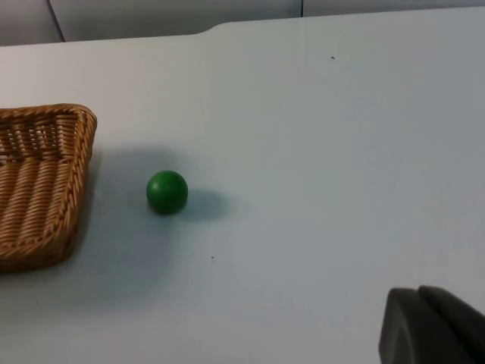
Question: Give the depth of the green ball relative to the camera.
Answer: That's 47.0 centimeters.

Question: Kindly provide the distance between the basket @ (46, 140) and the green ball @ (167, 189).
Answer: 17.1 centimeters

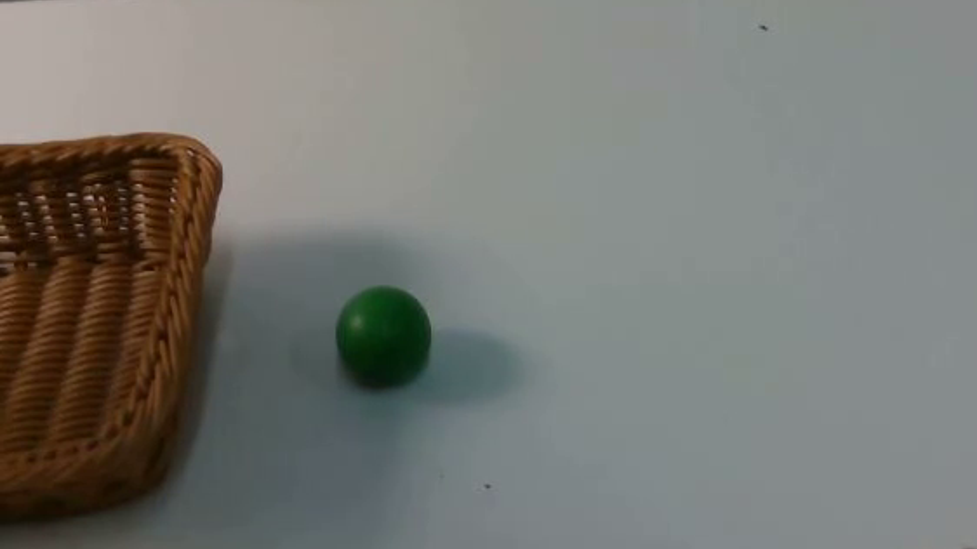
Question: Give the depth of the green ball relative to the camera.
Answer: That's 47.0 centimeters.

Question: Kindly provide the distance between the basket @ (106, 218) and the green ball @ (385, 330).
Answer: 17.1 centimeters

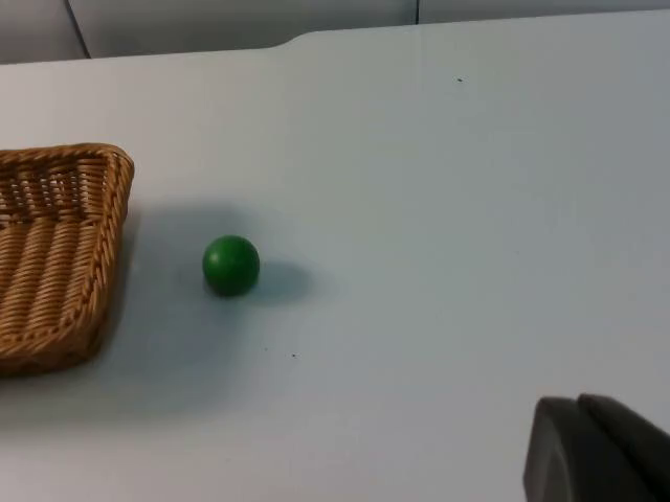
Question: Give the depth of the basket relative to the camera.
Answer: That's 53.3 centimeters.

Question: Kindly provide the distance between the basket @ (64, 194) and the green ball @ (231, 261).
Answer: 17.1 centimeters

